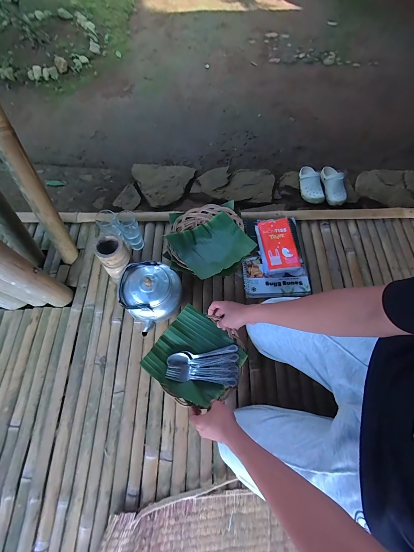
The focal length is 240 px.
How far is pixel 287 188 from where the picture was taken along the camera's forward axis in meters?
1.384

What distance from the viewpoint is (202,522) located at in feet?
1.895

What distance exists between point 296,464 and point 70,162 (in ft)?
6.366

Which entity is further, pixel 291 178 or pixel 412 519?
pixel 291 178

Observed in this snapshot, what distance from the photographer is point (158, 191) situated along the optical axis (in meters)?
1.368

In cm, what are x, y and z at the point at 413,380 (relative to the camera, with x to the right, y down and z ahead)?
(36.6, 18.5, 41.8)

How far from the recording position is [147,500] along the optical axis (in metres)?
0.599

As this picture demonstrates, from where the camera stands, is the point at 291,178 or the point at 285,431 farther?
the point at 291,178

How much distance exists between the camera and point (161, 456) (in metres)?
0.635

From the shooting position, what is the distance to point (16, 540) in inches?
22.42

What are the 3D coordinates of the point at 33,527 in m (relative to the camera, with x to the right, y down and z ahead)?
(-0.426, 0.618, 0.579)

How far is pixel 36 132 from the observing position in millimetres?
1803

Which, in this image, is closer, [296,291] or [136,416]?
[136,416]

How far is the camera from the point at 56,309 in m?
0.789

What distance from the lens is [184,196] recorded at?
4.584 feet

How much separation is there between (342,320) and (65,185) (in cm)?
167.8

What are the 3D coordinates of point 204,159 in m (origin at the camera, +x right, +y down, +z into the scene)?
(-0.017, -0.807, 1.631)

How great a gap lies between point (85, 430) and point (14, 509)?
229 millimetres

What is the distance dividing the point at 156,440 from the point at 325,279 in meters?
0.726

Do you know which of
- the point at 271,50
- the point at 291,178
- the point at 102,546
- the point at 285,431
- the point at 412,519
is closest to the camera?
the point at 412,519

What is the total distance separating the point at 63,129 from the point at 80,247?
1.594 metres

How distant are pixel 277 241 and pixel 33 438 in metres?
0.933

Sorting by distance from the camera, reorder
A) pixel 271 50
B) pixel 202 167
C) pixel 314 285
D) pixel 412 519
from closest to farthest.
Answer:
1. pixel 412 519
2. pixel 314 285
3. pixel 202 167
4. pixel 271 50
